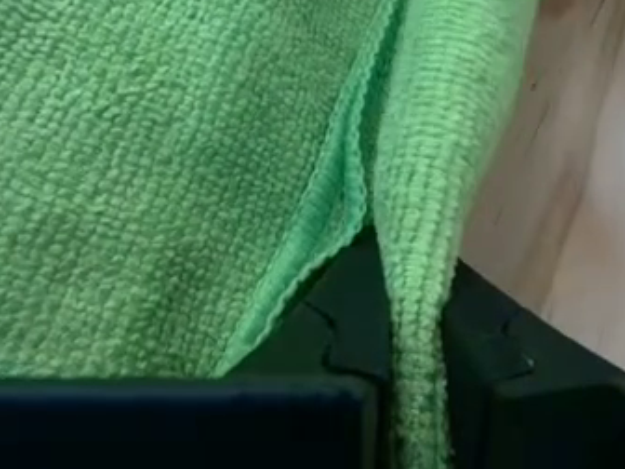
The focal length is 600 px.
**Question:** Distance from the end of the fingers to the towel at (423,272), please. Use inches.
**Answer:** 1.0

